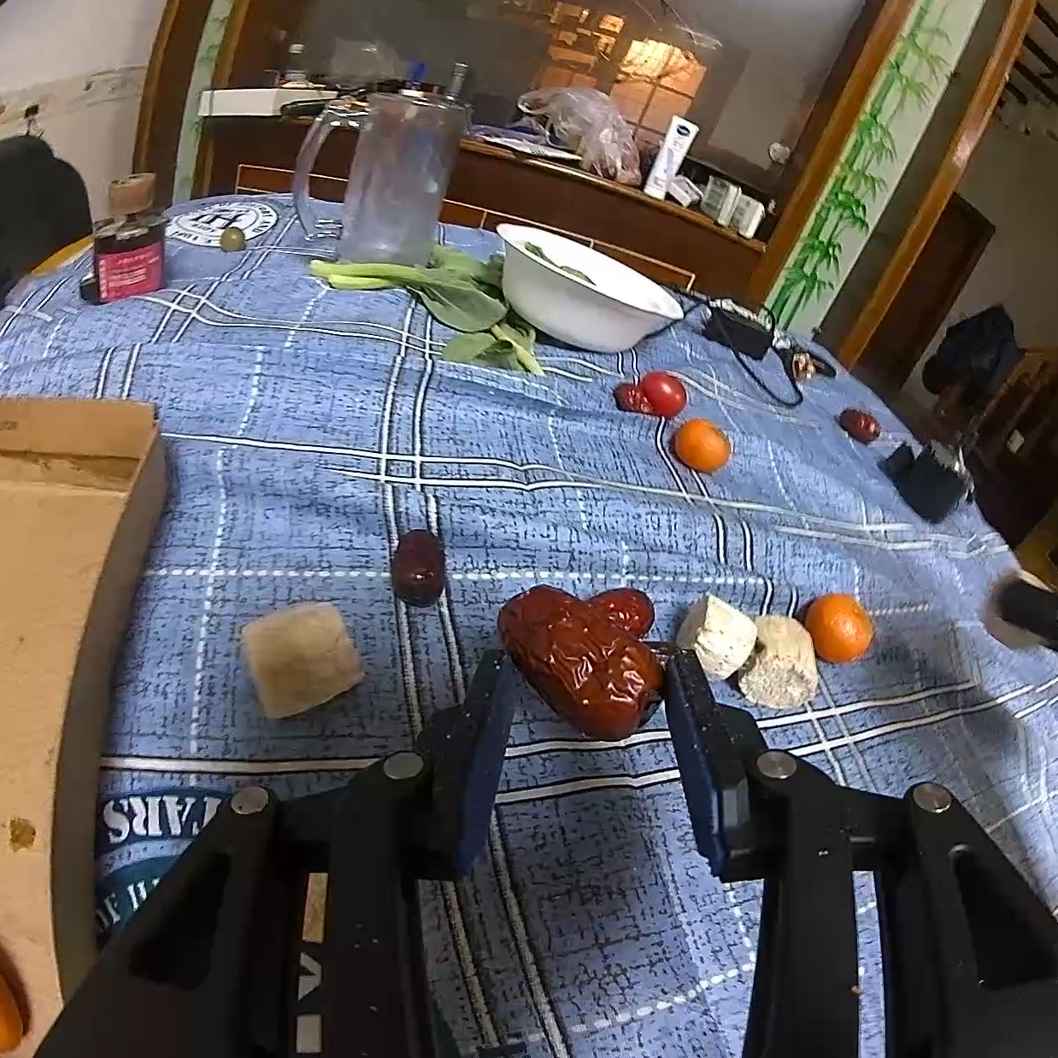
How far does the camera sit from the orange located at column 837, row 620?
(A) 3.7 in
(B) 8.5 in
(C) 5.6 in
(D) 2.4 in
B
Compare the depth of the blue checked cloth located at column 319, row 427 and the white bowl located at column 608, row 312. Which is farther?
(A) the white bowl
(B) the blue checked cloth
A
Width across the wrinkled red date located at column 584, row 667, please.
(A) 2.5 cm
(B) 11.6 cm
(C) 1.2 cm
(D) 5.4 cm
A
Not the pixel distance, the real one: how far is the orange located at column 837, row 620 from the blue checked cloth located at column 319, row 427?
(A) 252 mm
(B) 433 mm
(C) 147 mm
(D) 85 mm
A
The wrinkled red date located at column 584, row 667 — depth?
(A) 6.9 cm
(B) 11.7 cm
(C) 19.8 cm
B
